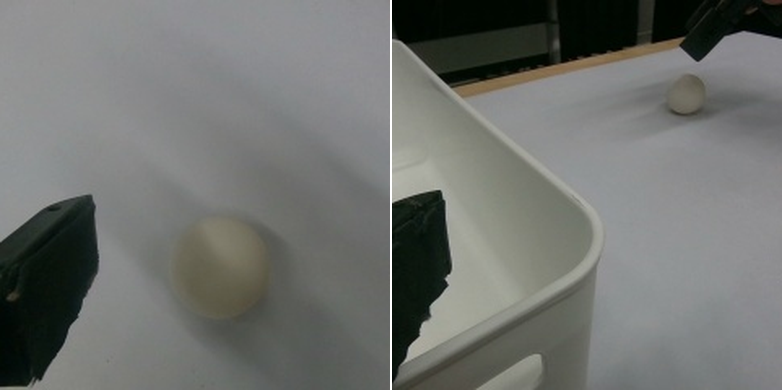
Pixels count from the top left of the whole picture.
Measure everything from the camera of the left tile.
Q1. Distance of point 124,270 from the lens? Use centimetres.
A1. Around 16.6 cm

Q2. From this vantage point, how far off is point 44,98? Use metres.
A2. Around 0.194 m

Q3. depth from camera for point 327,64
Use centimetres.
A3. Around 19.1 cm

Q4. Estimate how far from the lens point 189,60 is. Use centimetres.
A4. Around 19.7 cm

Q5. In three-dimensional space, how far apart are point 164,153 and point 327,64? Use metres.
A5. Around 0.103 m

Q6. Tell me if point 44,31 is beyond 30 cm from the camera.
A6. Nope

